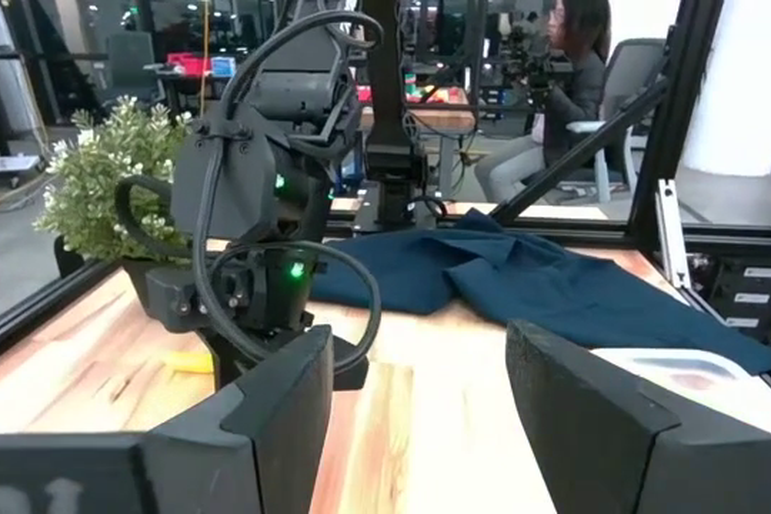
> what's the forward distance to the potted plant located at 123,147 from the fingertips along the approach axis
32.6 cm along the approach axis.
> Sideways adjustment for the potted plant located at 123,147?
23.8 cm to the left, roughly.
